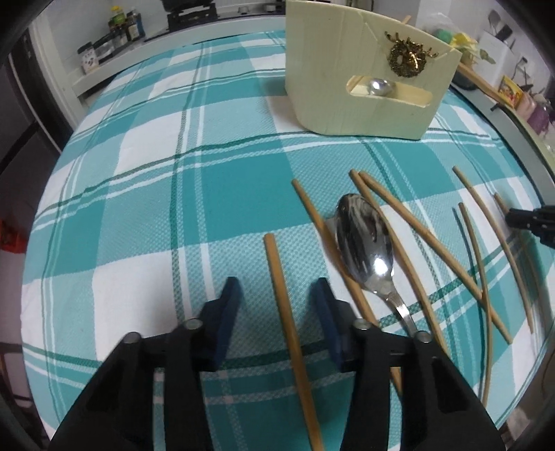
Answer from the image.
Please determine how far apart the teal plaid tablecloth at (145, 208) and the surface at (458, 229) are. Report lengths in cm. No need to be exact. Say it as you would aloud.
Twenty-seven centimetres.
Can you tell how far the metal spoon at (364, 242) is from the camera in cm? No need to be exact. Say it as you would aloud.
Eleven centimetres.
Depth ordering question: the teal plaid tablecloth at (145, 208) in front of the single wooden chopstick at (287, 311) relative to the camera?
No.
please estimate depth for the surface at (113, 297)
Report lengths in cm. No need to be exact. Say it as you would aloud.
Twelve centimetres.
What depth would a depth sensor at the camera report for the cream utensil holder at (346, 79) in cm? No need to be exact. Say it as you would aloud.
Thirteen centimetres.
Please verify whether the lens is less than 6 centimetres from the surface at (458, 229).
No.
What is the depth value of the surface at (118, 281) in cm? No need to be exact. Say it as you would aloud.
Twelve centimetres.
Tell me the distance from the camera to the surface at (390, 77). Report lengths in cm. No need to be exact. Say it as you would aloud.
Twelve centimetres.
